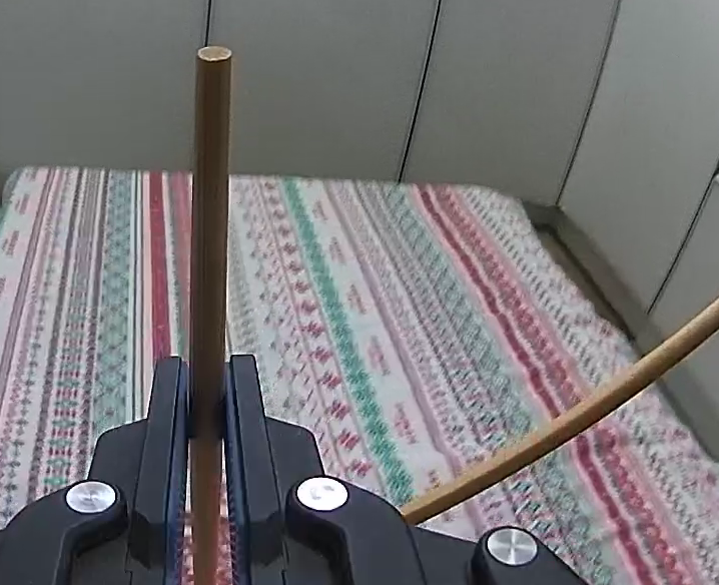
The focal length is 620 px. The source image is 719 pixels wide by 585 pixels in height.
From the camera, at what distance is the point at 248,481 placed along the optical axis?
0.08m

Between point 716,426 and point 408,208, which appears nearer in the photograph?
point 408,208

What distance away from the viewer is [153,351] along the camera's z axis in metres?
0.45

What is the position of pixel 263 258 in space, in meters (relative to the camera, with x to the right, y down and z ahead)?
(-0.090, -0.032, 0.575)

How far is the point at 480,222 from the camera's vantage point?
718 mm

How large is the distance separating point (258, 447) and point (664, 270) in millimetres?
1132

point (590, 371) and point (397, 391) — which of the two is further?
point (590, 371)

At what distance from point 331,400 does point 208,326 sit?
0.37m

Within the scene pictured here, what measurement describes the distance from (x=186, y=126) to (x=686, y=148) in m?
0.92

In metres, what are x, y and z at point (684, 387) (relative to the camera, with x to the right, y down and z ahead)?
(0.600, 0.182, 1.001)

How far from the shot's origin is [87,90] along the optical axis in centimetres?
95.0

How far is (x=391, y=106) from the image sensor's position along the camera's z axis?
1123 millimetres

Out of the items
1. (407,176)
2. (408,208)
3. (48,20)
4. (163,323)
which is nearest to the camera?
(163,323)

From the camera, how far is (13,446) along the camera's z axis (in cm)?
34.4

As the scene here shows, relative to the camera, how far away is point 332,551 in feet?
0.25

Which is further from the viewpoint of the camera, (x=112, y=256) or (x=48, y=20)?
(x=48, y=20)

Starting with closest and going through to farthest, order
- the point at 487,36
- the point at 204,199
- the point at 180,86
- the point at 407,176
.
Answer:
the point at 204,199
the point at 180,86
the point at 487,36
the point at 407,176

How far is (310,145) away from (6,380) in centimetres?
83.7

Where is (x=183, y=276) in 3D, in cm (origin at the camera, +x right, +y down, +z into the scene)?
(-15.5, -1.3, 52.9)

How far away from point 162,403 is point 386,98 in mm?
1078

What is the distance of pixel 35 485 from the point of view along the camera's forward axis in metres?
0.33

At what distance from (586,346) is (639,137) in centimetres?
70.7

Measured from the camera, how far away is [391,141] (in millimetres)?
1171
